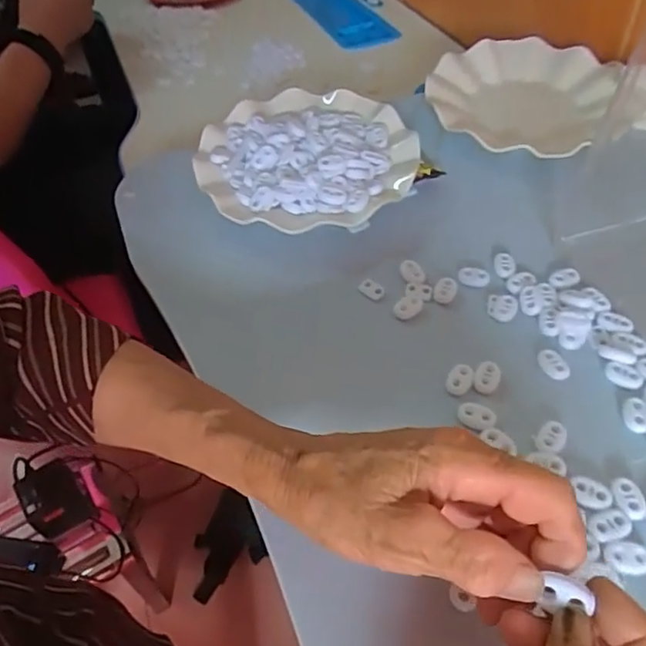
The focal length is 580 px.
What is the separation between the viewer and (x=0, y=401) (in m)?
0.332

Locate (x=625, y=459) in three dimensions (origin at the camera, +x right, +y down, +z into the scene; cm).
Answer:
(17.0, 7.7, 32.5)

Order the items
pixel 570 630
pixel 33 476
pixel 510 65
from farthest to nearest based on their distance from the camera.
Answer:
pixel 33 476 → pixel 510 65 → pixel 570 630

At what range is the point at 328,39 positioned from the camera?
36.68 inches

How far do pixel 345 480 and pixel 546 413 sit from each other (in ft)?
0.551

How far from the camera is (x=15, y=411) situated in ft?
1.095

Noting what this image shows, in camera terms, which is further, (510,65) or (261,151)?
(510,65)

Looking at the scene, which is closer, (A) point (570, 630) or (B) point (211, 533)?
(A) point (570, 630)

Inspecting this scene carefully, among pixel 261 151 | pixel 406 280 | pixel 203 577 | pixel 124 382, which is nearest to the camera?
pixel 124 382

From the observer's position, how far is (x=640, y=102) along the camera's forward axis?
50.1 centimetres

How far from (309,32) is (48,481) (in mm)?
838

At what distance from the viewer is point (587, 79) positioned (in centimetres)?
55.5

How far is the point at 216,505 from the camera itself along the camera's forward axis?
109.0cm

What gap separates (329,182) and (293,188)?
0.029 meters

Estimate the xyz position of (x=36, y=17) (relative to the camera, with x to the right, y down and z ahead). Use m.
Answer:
(-0.456, -0.487, 0.925)

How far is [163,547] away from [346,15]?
98.2cm

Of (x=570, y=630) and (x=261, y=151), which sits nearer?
(x=570, y=630)

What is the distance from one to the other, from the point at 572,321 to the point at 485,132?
21.1cm

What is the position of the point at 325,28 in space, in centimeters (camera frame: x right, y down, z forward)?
(0.4, -48.5, 95.7)

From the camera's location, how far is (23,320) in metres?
0.330

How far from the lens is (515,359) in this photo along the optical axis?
374mm

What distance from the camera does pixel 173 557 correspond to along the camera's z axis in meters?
1.021

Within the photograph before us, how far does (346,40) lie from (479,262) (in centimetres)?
64.6
